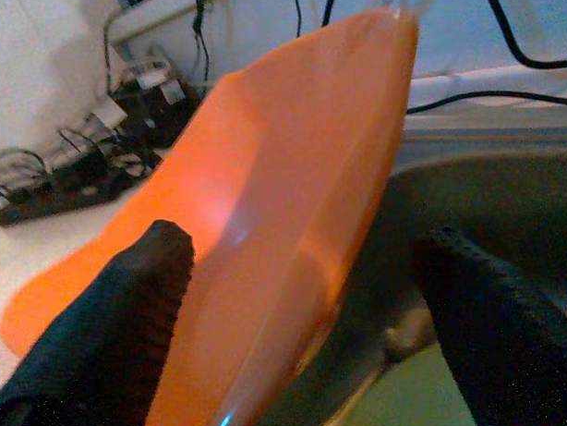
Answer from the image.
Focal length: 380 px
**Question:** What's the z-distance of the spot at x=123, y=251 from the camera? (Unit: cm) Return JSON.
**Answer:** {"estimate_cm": 8.1}

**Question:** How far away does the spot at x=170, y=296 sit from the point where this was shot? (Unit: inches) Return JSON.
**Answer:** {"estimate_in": 3.2}

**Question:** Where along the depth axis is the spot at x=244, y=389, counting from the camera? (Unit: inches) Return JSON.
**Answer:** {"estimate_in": 3.0}

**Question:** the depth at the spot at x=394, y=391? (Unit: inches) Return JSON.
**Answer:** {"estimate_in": 13.2}

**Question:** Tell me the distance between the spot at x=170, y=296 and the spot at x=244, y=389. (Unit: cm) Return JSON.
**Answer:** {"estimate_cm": 2.6}

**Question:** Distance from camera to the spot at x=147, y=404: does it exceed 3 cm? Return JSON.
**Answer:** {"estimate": true}

